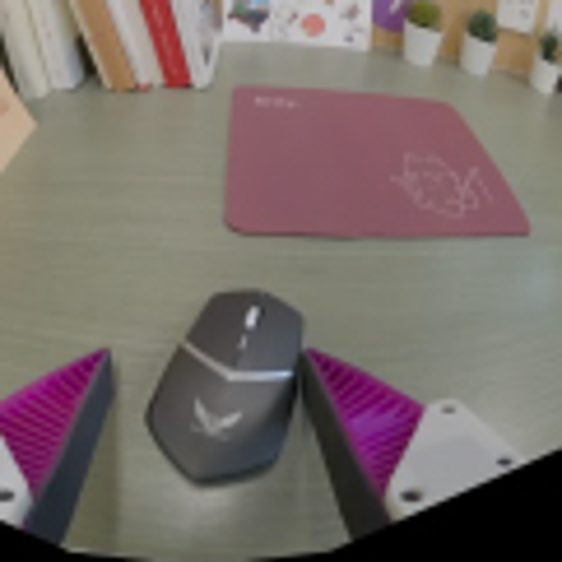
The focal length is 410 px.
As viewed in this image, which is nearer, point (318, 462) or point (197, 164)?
point (318, 462)

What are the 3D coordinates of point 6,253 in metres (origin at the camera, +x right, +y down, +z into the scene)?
(-0.189, -0.012, 0.237)

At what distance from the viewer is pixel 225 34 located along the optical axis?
1.579 feet

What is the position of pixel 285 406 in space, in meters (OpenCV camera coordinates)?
(0.004, 0.057, 0.179)

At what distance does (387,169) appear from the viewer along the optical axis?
1.096 feet

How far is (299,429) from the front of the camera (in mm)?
200

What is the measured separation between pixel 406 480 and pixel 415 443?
17mm

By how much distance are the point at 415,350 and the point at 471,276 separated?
0.263 feet

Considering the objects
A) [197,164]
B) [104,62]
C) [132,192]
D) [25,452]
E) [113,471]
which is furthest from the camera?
[104,62]

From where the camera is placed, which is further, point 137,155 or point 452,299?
point 137,155

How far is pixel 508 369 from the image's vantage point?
0.746 ft

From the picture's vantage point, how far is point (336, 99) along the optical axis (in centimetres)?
40.0

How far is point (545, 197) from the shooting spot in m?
0.339

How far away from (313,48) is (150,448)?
0.519 meters

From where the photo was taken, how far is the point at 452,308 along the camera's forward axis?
0.831 feet

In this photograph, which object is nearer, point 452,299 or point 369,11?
point 452,299

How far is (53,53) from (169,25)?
0.138 metres

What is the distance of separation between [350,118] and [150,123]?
0.198 metres

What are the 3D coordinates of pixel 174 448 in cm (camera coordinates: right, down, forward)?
(-4.3, 7.6, 16.5)

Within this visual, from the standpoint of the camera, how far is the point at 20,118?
309mm

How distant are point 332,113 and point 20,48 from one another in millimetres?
341

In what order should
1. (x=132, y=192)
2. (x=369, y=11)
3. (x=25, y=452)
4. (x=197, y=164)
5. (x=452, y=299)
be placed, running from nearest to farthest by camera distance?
(x=25, y=452)
(x=452, y=299)
(x=132, y=192)
(x=197, y=164)
(x=369, y=11)

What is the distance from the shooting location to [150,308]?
23.1 centimetres
